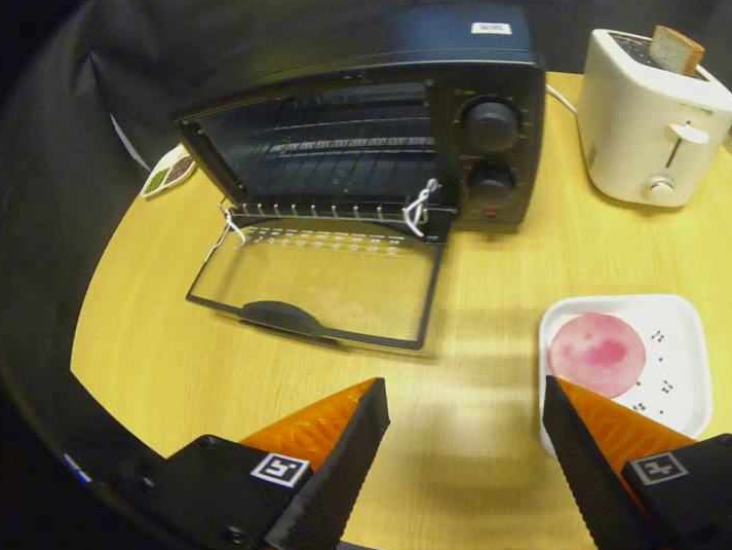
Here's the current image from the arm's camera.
Check: point (500, 8) nearer than 6 inches to camera? Answer yes or no. Answer: no
Could you estimate how much farther point (573, 356) is from the camera than point (627, 447)? Round it. Answer: ~6 inches
Depth estimate for point (565, 388), please. Round it. Answer: ~4 inches
Find the distance between point (358, 38) and the camera. Round it. Answer: ~8 inches
Along the viewing direction, how far away is point (486, 150)? Round it. Answer: ~8 inches
